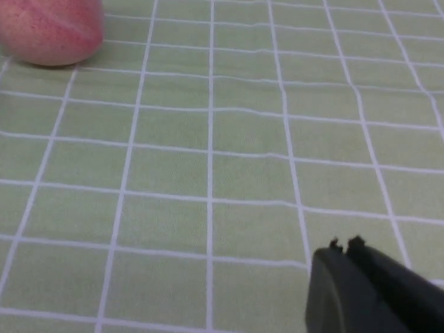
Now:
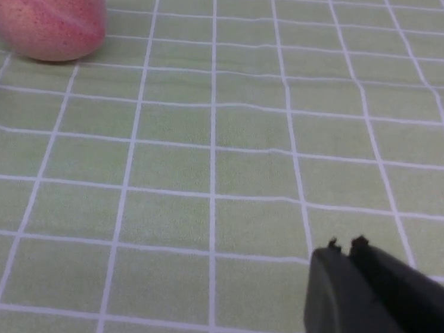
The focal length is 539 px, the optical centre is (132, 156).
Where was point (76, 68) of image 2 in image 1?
[74, 73]
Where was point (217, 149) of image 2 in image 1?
[214, 154]
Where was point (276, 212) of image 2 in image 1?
[273, 216]
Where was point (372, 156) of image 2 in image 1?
[368, 161]
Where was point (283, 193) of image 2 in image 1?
[280, 197]
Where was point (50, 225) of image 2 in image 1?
[48, 229]
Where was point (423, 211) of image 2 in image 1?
[419, 214]
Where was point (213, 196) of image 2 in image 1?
[210, 200]
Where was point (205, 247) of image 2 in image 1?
[202, 251]
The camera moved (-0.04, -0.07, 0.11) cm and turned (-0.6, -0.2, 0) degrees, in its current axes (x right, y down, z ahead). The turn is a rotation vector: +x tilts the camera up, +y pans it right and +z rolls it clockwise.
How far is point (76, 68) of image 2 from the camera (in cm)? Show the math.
In image 1: (74, 73)
Lens distortion: small
Corrected for the turn = (74, 73) rotated by (0.6, 0.2, 0) degrees = (76, 67)
Shift in y = 67 - 68 = -1 px, too small to triangulate
Depth by eye: about 37.6 cm
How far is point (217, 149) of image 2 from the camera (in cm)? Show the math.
In image 1: (214, 154)
Lens distortion: small
Corrected for the turn = (214, 154) rotated by (0.6, 0.2, 0) degrees = (216, 148)
Shift in x = 216 - 217 = -1 px, too small to triangulate
Depth by eye: about 31.6 cm
